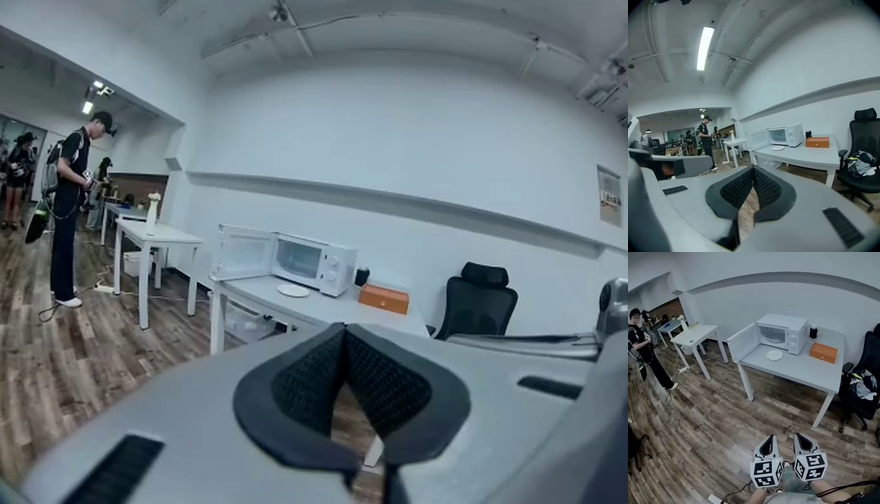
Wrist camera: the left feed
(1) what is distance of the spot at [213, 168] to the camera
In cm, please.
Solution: 217.9 cm
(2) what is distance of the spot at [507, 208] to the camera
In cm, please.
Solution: 103.1 cm
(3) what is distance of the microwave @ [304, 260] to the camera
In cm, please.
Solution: 135.1 cm
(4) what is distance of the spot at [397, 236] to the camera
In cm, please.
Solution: 151.0 cm
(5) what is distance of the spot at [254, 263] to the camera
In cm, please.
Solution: 102.3 cm
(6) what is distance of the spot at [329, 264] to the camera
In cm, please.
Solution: 95.4 cm
